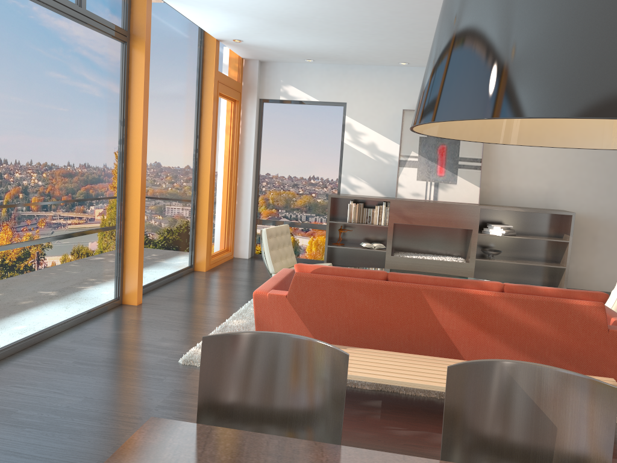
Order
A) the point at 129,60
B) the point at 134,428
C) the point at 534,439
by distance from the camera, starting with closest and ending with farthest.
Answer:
the point at 534,439, the point at 134,428, the point at 129,60

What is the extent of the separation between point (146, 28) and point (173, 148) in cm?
164

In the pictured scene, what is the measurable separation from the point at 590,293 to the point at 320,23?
4.08m

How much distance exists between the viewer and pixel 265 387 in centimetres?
179

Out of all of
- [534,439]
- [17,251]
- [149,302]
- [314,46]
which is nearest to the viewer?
[534,439]

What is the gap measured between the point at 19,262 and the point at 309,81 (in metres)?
5.49

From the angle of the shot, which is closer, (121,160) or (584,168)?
(121,160)

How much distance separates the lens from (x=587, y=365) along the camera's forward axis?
3490mm

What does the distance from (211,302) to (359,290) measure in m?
2.65

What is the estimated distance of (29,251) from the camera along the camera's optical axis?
412cm

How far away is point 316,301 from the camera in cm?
371

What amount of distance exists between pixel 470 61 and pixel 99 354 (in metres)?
4.03

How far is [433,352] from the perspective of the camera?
3661 mm

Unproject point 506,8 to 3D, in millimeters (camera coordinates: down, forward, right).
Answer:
(-284, 693, 257)

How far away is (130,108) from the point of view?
5.32 metres

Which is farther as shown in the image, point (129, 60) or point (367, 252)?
point (367, 252)

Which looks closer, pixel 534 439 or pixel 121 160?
pixel 534 439

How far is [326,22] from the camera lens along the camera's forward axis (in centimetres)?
593

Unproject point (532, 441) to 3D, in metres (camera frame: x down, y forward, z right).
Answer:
(0.66, 1.64, 0.69)

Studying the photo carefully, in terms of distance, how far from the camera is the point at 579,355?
3.48 metres

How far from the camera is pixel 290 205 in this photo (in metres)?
8.69

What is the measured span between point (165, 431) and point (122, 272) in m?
4.17

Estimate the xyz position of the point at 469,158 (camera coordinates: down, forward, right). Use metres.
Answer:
(-0.99, 7.82, 2.35)
